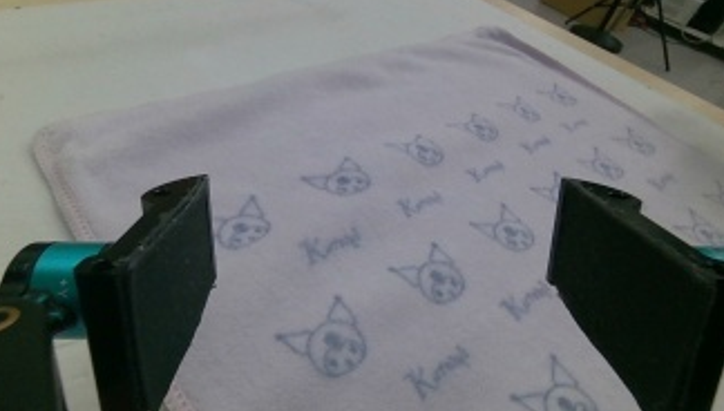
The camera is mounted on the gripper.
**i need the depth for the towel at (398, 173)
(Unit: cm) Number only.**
24

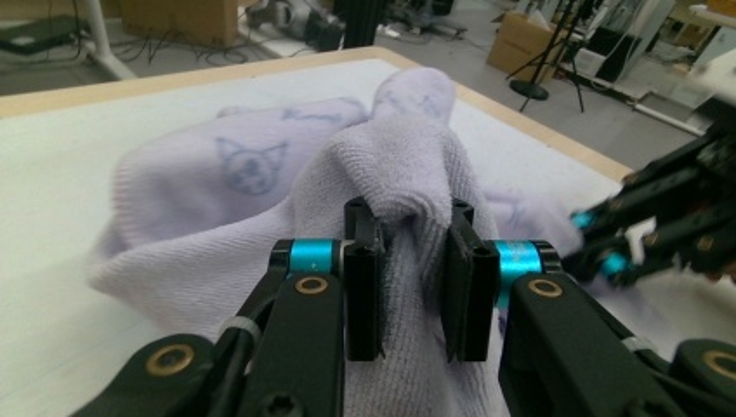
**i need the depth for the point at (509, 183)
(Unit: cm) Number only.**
33

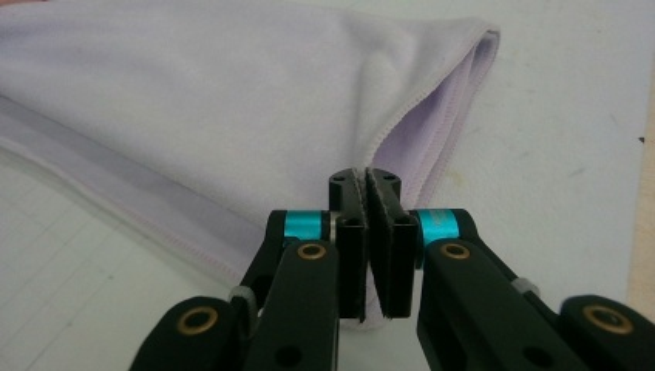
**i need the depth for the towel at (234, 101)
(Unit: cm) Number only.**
20

